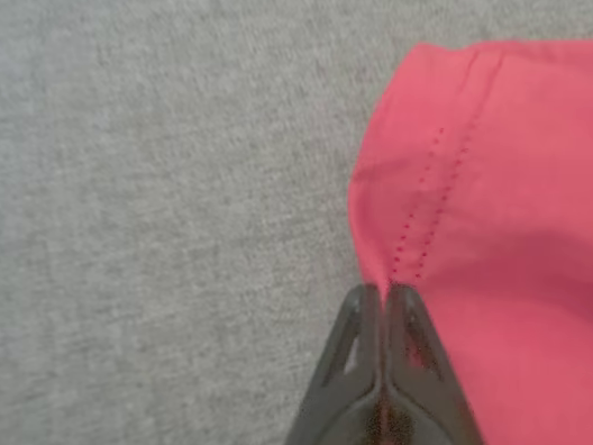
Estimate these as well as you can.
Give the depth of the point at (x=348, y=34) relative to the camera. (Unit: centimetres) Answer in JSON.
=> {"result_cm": 14.0}
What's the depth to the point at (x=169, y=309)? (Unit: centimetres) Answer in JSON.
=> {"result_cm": 10.7}
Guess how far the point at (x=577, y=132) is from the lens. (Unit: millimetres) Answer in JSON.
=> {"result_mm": 93}
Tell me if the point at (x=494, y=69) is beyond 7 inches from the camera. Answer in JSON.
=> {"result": false}
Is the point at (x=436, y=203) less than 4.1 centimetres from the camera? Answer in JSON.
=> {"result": false}
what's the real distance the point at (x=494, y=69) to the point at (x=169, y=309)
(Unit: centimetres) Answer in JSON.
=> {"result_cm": 7.6}
